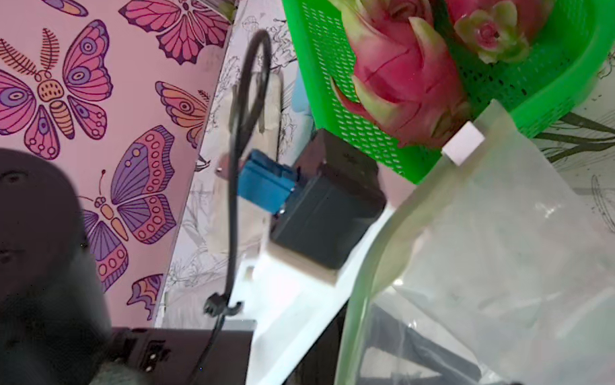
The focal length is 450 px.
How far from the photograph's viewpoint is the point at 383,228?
135 millimetres

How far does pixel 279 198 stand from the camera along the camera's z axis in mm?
142

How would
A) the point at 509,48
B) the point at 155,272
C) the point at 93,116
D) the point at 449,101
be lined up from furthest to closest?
the point at 155,272, the point at 93,116, the point at 449,101, the point at 509,48

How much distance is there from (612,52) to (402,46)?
18.2cm

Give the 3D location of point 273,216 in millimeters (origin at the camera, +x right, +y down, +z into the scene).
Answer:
(-9, 6, 147)

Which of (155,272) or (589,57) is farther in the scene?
(155,272)

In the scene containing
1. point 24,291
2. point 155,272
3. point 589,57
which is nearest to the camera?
point 24,291

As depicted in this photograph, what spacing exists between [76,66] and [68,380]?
711 millimetres

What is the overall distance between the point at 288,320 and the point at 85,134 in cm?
71.2

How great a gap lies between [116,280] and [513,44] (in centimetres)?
70.7

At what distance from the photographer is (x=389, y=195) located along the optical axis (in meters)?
0.139

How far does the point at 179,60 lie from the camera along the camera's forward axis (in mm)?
873

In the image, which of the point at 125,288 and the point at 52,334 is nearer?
the point at 52,334

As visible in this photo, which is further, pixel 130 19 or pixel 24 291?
pixel 130 19

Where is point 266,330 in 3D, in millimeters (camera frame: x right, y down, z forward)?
(-12, 43, 165)

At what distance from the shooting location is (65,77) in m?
0.759

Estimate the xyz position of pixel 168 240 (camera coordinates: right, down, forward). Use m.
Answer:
(-0.230, 0.074, 0.874)

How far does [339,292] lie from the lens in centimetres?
14.6

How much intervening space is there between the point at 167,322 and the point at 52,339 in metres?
0.632

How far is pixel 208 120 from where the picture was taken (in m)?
0.812

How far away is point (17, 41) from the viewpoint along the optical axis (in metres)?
0.718

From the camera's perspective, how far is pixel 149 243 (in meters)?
0.852

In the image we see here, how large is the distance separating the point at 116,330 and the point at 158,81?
0.714 metres
